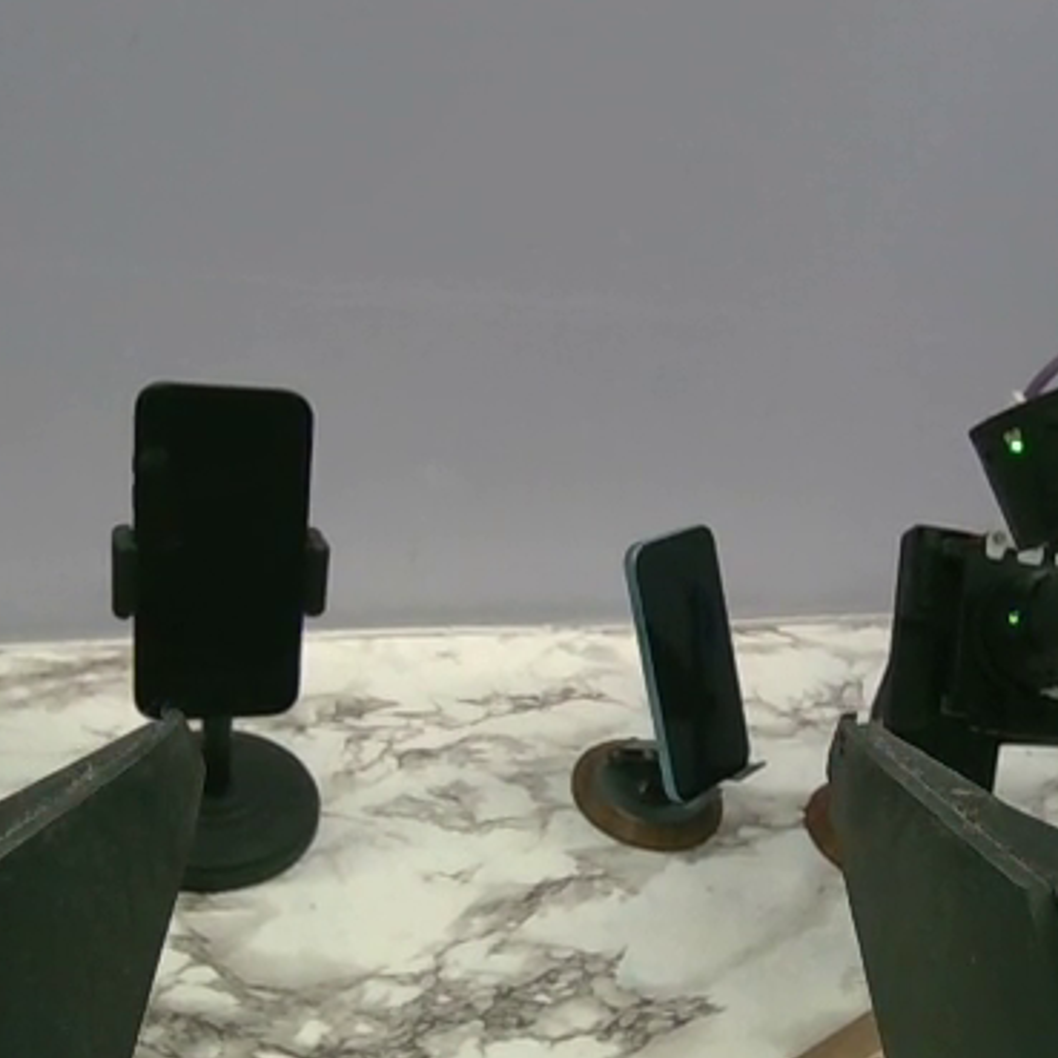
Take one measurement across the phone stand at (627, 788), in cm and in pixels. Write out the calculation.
Actual size ~ 8.9 cm
Edges: (583, 757), (703, 841)
Size in pixels = sqrt((703 - 583)**2 + (841 - 757)**2) = 146 px
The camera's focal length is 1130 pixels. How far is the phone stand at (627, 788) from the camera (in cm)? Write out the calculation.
Depth = focal length * actual size / size in pixels = 1130 * 8.9 / 146 = 68.9 cm
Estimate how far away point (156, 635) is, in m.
0.474
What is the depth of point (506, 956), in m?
0.569
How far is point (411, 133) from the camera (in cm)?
61.3
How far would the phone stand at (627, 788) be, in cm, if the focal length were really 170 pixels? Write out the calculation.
Depth = focal length * actual size / size in pixels = 170 * 8.9 / 146 = 10.4 cm
